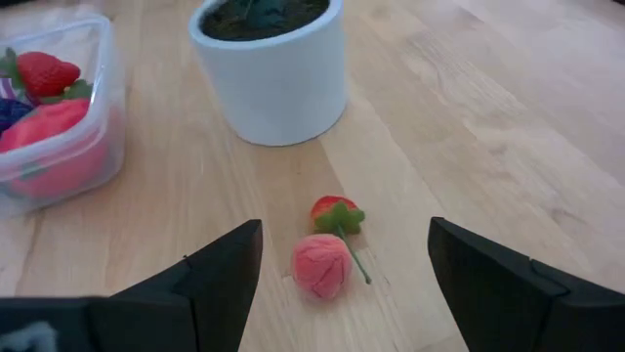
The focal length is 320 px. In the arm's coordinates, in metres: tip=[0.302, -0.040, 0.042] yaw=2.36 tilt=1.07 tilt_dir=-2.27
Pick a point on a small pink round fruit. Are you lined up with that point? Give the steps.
Small pink round fruit: pixel (322, 258)
Going straight down, the gripper lands at: (351, 283)
Error right in the picture ≈ -0.011 m
Error up in the picture ≈ 0.006 m
Picture right, in the arm's axes = (cos(yaw), sin(yaw)) = (cos(2.36), sin(2.36)) = (-0.710, 0.704)
Picture up, in the arm's axes = (-sin(yaw), cos(yaw)) = (-0.704, -0.710)
Move = error right × picture right + error up × picture up = -0.011 × (-0.710, 0.704) + 0.006 × (-0.704, -0.710) = (0.004, -0.012) m
New position = tip + move = (0.302, -0.040) + (0.004, -0.012) = (0.306, -0.052) m
Length of the move = √(0.004² + (-0.012)²) = 0.013 m
Lined up (within 0.02 m)? 0.013 < 0.02, so yes
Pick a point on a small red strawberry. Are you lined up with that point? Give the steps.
Small red strawberry: pixel (337, 216)
Going straight down, the gripper lands at: (351, 283)
Error right in the picture ≈ -0.004 m
Error up in the picture ≈ 0.031 m
Picture right, in the arm's axes = (cos(yaw), sin(yaw)) = (cos(2.36), sin(2.36)) = (-0.710, 0.704)
Picture up, in the arm's axes = (-sin(yaw), cos(yaw)) = (-0.704, -0.710)
Move = error right × picture right + error up × picture up = -0.004 × (-0.710, 0.704) + 0.031 × (-0.704, -0.710) = (-0.019, -0.025) m
New position = tip + move = (0.302, -0.040) + (-0.019, -0.025) = (0.283, -0.065) m
Length of the move = √((-0.019)² + (-0.025)²) = 0.031 m
Lined up (within 0.02 m)? 0.031 ≥ 0.02, so no
